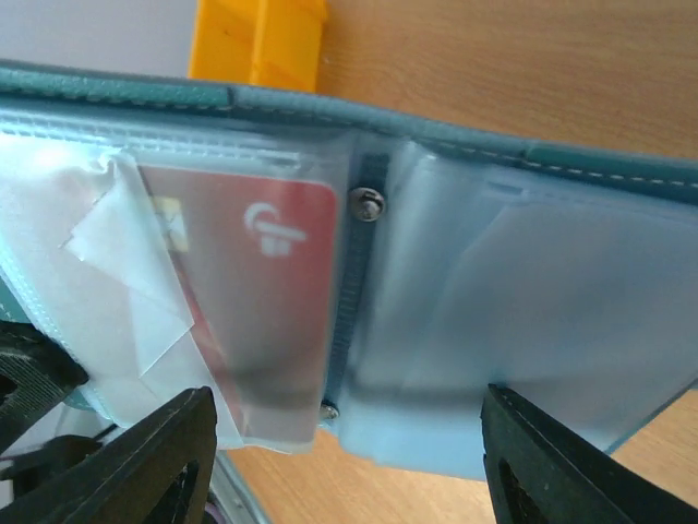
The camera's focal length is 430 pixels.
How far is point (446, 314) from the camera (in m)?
0.080
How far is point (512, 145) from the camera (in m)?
0.061
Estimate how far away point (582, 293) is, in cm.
7.3
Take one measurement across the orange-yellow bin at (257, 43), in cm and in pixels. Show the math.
Actual size ≈ 13.2 cm
Opposite edges: (194, 31), (320, 46)
Apparent size = √((320 − 194)² + (46 − 31)²) = 127 px
